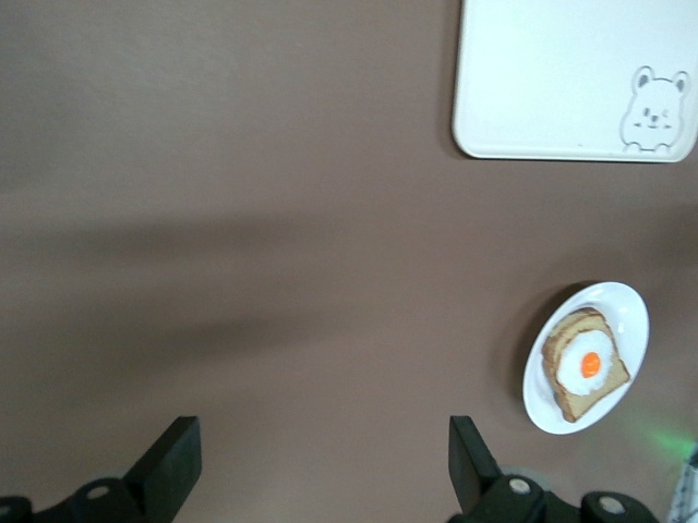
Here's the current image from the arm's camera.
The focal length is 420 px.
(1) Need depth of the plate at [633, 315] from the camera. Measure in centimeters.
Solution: About 57.6 cm.
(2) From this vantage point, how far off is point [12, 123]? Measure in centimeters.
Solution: About 29.1 cm.
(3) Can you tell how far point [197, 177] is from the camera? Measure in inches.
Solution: About 13.6 in.
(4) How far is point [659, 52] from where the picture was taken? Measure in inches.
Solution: About 19.6 in.
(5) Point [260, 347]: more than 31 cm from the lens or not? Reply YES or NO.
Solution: YES.
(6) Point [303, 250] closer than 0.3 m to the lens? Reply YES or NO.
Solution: NO.
